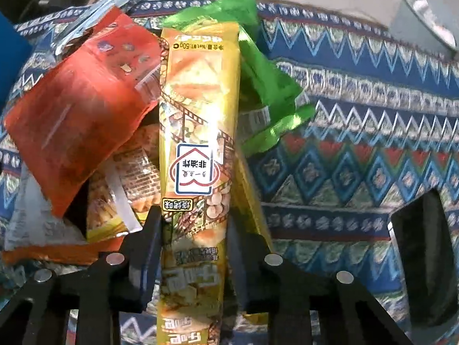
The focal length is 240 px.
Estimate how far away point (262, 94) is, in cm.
15.8
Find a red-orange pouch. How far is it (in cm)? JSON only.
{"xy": [85, 108], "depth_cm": 13.3}
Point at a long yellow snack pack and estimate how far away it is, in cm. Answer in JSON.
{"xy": [198, 101], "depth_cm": 11.0}
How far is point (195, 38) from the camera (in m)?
0.11
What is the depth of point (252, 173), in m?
0.19
